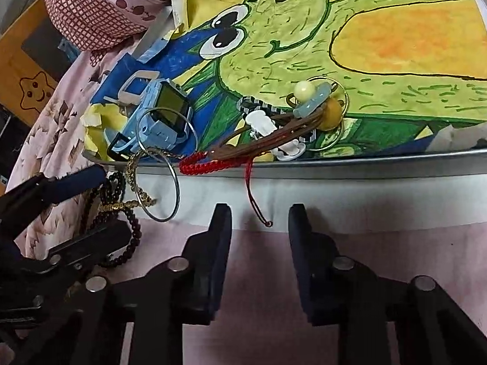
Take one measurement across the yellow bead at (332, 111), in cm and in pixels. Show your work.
Real size: about 1.7 cm
Edge pixels: (328, 131), (335, 99)
Size in pixels = sqrt((335 - 328)^2 + (131 - 99)^2) = 33 px
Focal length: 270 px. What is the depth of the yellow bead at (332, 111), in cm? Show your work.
Depth = focal length * real size / size in pixels = 270 * 1.7 / 33 = 13.9 cm
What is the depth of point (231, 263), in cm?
13.4
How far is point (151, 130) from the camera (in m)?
0.174
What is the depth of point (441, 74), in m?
0.125
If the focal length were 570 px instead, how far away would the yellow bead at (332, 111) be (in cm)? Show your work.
Depth = focal length * real size / size in pixels = 570 * 1.7 / 33 = 29.4 cm
